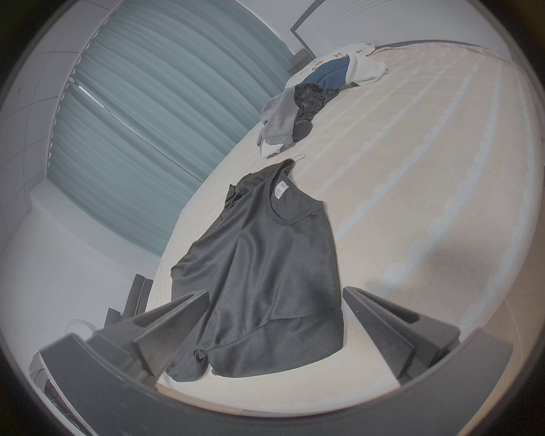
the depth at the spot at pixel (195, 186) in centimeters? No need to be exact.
About 160 cm
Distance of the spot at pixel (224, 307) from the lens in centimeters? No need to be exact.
About 21 cm
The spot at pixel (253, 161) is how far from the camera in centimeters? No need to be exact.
About 51 cm
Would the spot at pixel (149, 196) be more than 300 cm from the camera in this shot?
No
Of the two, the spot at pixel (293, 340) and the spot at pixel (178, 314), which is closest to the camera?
The spot at pixel (178, 314)
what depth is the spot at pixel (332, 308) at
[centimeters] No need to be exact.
About 12 cm
